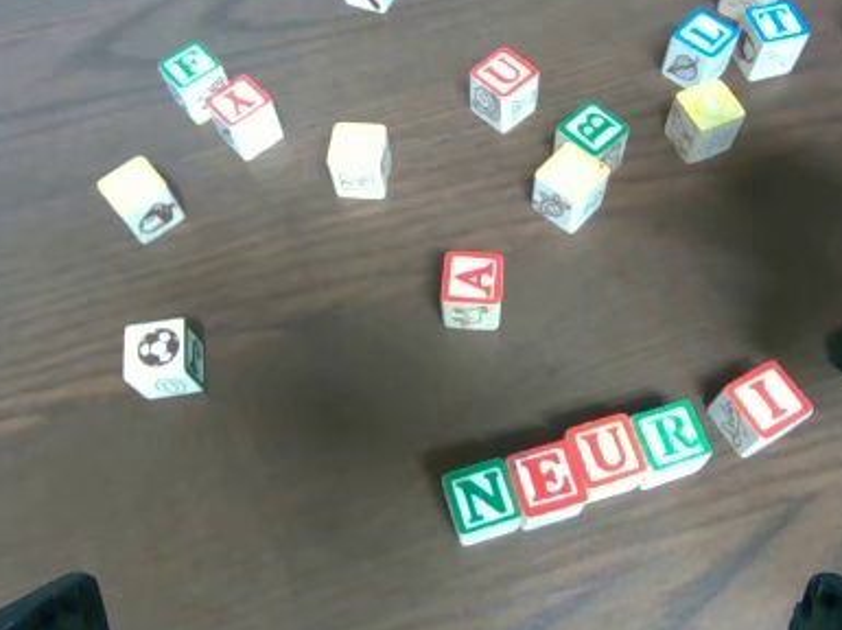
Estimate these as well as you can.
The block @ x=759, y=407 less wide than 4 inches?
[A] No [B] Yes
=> [B] Yes
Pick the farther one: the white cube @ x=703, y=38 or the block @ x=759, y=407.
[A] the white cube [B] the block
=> [A] the white cube
